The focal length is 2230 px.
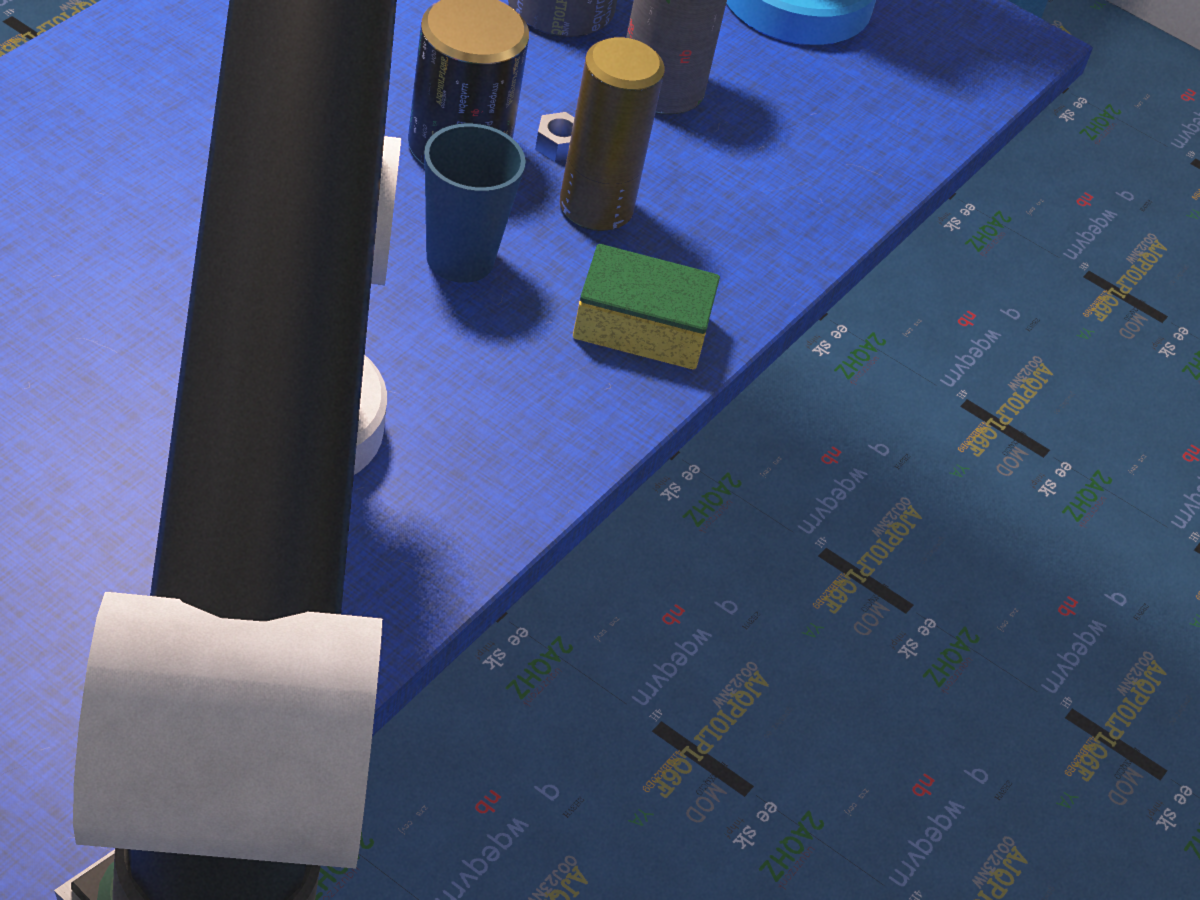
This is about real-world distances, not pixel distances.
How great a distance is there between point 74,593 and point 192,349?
0.55 metres

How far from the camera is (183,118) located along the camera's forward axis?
5.161ft

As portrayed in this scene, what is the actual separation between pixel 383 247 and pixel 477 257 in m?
0.26

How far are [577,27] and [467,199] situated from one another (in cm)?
30.6

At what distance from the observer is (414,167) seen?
5.170 ft

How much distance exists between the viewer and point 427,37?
59.23 inches

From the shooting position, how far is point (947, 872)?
2.33 m

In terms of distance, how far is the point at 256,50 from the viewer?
82.3cm

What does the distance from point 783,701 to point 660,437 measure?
3.471 ft

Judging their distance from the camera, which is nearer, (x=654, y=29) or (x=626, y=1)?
(x=654, y=29)

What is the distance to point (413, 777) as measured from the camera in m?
2.30

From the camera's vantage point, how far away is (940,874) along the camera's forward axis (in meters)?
2.32

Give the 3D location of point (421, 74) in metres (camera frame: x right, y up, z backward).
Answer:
(-0.122, 0.257, -1.528)

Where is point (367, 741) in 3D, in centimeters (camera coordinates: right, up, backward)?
(-7.3, -9.1, -69.8)

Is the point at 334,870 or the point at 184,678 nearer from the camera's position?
the point at 184,678

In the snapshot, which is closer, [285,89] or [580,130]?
[285,89]

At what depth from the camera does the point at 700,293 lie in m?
1.47
